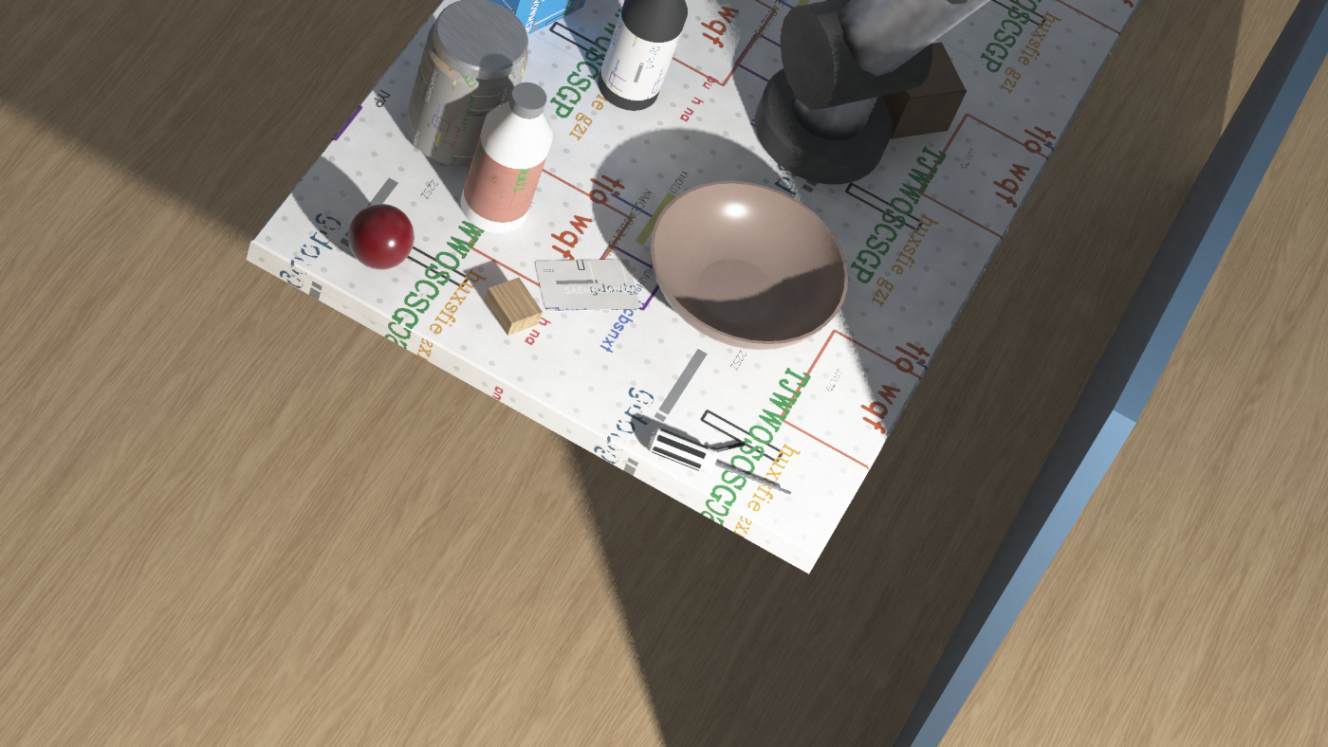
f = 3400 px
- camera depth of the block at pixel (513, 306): 2.91 m
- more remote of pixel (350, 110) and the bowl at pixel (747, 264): Pixel (350, 110)
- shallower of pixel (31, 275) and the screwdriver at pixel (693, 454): The screwdriver at pixel (693, 454)
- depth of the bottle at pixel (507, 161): 2.90 m
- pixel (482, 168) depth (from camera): 2.92 m
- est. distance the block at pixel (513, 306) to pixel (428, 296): 0.07 m
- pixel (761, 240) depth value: 3.03 m
